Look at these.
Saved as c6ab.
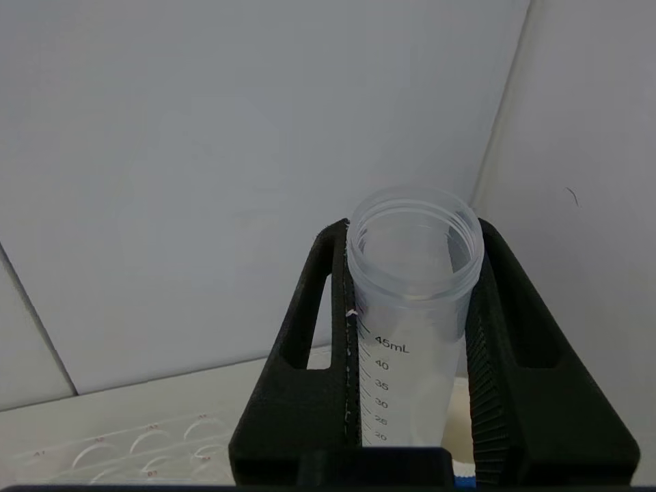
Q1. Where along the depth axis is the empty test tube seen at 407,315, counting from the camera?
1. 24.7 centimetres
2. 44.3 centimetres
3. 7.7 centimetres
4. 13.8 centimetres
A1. 4

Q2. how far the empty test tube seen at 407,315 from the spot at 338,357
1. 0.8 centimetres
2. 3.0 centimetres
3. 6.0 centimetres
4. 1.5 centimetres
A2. 2

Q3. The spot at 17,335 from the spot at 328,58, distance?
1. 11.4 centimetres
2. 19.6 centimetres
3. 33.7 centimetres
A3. 3

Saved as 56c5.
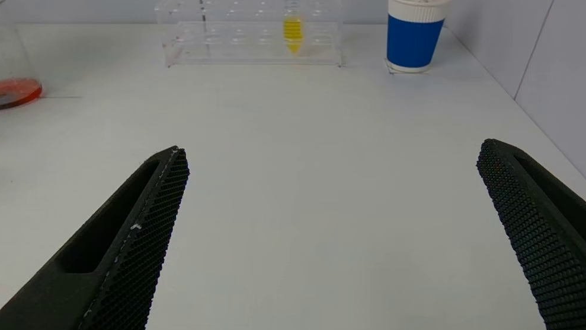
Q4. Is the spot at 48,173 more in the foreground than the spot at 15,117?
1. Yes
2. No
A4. 1

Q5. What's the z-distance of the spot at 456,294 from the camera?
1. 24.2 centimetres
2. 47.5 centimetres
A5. 1

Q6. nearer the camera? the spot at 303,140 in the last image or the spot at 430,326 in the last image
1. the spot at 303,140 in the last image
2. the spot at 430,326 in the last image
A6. 2

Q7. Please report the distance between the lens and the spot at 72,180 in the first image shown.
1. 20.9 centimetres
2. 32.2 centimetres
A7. 2

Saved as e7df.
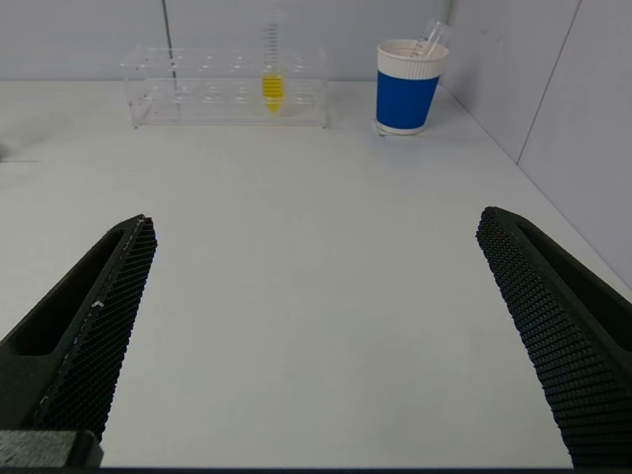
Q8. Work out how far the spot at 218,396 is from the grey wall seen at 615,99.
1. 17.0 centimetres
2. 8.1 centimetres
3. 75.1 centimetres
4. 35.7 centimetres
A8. 4

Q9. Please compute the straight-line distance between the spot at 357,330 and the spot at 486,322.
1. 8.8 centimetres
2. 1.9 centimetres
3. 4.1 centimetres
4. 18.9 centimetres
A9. 1

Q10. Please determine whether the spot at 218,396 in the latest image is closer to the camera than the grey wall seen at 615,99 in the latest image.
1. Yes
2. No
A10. 1

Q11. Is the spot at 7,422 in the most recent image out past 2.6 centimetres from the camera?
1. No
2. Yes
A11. 2

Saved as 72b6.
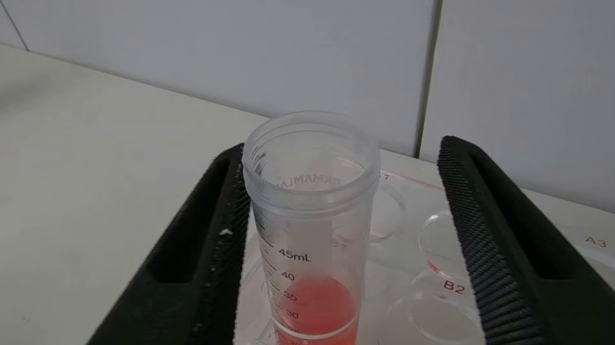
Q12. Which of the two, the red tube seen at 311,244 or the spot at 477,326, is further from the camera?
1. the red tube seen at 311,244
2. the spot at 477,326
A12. 2

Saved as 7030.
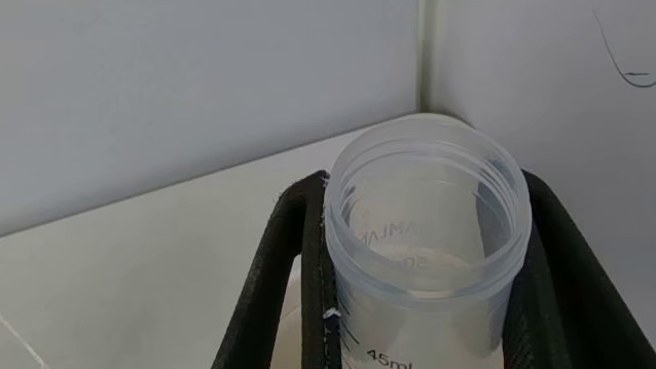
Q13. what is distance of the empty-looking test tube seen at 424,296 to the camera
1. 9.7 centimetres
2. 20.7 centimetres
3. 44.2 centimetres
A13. 1

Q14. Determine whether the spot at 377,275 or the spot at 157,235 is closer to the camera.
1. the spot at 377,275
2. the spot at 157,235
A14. 1

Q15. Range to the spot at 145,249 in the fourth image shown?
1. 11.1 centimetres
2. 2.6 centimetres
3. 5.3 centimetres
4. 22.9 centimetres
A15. 4

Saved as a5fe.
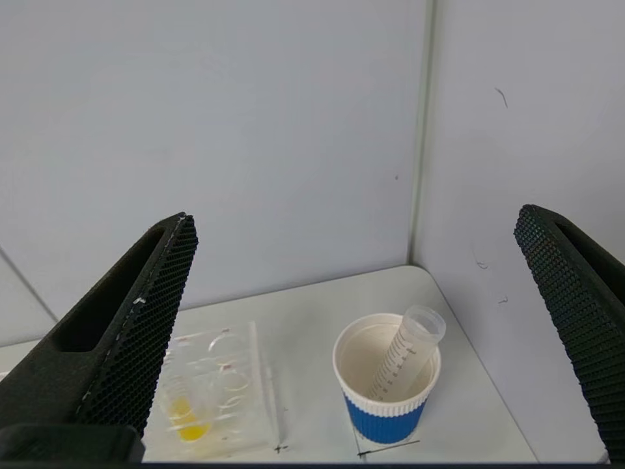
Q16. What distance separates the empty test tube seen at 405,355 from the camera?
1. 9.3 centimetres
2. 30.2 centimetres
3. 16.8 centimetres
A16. 2

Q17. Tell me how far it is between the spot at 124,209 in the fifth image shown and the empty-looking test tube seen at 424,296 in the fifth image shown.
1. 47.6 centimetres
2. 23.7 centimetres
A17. 2

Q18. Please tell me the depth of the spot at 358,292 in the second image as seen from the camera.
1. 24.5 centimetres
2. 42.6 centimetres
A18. 1

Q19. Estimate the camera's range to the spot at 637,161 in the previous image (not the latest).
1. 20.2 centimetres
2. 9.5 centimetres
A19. 1

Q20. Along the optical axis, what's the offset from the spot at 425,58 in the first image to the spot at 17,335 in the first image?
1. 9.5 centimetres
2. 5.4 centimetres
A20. 2

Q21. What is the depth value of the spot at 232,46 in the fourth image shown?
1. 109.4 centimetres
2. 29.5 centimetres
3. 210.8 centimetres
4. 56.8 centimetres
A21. 2

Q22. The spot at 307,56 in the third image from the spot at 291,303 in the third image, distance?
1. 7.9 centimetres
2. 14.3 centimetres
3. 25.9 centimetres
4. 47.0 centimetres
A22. 4

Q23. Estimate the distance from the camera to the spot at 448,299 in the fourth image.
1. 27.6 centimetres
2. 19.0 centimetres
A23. 2

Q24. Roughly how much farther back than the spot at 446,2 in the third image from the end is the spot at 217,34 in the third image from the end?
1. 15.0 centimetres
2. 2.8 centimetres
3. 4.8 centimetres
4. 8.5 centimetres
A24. 4

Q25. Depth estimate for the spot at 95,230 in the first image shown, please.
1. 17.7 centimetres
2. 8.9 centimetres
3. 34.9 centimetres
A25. 3

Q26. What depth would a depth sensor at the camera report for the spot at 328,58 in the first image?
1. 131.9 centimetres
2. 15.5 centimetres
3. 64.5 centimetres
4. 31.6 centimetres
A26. 4

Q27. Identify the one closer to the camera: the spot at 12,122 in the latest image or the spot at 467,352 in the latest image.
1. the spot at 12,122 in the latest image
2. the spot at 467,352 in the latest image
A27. 1

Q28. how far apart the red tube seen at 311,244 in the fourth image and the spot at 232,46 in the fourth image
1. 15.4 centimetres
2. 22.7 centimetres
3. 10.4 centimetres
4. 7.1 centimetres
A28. 2

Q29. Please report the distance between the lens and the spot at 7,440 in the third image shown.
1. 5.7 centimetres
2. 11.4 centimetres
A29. 1

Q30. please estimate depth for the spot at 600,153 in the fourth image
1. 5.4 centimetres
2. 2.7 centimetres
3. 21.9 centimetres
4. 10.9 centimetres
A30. 3

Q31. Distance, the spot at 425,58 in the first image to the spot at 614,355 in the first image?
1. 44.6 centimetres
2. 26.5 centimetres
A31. 2

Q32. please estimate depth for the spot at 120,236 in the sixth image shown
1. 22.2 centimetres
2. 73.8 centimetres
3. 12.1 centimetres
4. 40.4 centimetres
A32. 4

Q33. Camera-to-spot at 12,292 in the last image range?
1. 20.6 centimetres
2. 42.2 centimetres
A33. 2

